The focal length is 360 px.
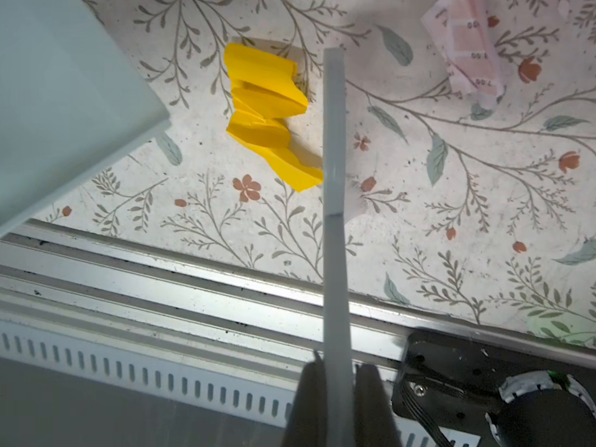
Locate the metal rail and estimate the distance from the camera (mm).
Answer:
[163, 291], 295 mm

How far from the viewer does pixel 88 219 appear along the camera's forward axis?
0.283 m

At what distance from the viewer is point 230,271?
0.904 feet

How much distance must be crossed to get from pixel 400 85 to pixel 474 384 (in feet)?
0.690

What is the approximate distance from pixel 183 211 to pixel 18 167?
0.119m

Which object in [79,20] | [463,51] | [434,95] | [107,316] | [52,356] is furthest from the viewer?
[52,356]

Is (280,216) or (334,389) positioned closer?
(334,389)

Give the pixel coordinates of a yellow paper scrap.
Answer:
(269, 110)

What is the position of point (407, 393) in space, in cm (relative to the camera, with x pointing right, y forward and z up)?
(8.3, 27.7, -11.7)

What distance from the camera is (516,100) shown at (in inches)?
7.28

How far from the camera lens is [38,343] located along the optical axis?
1.128 feet

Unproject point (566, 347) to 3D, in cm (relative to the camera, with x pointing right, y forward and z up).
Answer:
(18.7, 24.1, -8.1)

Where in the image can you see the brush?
[336, 200]

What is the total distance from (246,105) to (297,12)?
0.056 m

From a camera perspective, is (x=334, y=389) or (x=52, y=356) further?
(x=52, y=356)

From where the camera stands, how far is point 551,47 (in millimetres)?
170

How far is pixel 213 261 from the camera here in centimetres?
27.6

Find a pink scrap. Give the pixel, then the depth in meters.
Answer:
(466, 43), 0.166 meters

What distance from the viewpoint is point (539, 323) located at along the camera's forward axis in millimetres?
237

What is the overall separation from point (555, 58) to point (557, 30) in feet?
0.043

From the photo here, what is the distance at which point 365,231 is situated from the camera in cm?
23.8
